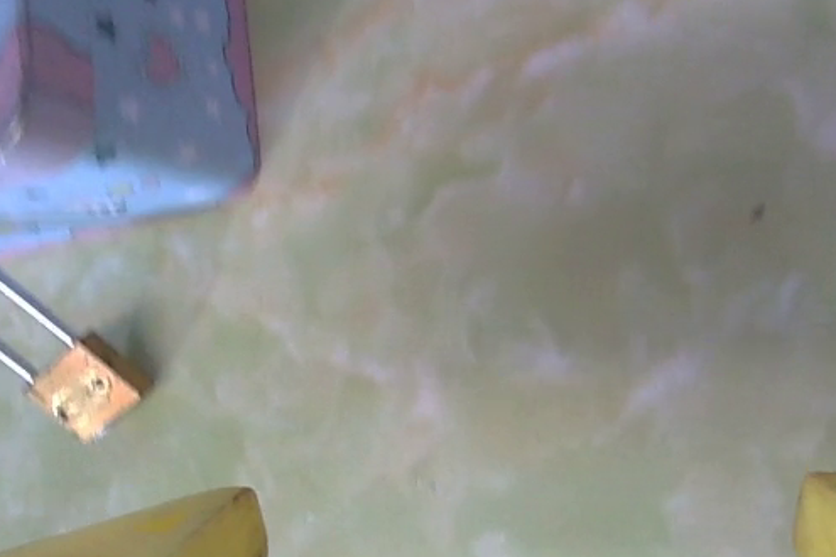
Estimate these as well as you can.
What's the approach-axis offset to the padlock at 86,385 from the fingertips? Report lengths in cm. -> 9.4 centimeters.
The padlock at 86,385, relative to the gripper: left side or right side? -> Left.
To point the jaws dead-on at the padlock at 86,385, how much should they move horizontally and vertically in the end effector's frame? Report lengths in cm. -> Left 13.2 centimeters / down 4.7 centimeters.
